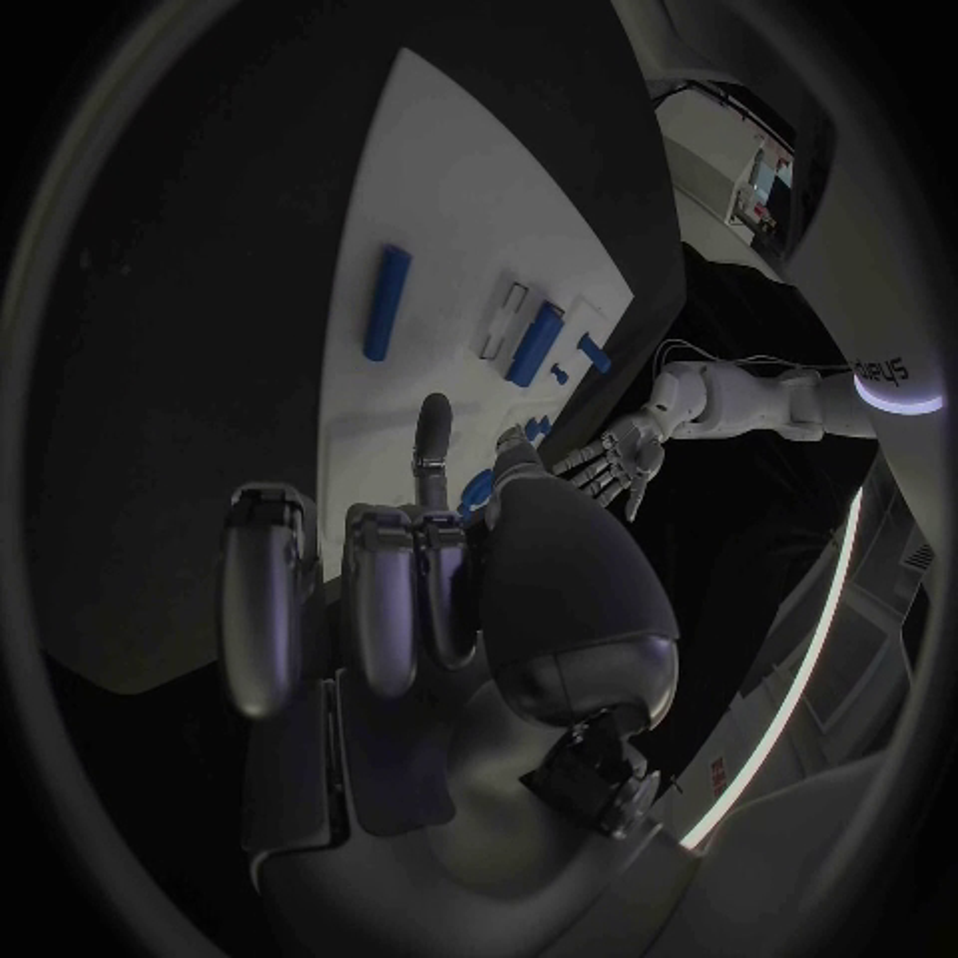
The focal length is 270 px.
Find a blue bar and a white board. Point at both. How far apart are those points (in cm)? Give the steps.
Blue bar: at (394, 268), depth ≈ 10.9 cm
White board: at (440, 178), depth ≈ 10.3 cm
Offset in the image plane ≈ 4.7 cm
Depth offset = 10.9 - 10.3 = 0.6 cm
Total distance = √(offset in the image plane² + depth offset²) = √(4.7² + 0.6²) = 4.7 cm
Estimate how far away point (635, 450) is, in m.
0.39
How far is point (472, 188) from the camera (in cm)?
11.5
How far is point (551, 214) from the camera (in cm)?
15.6
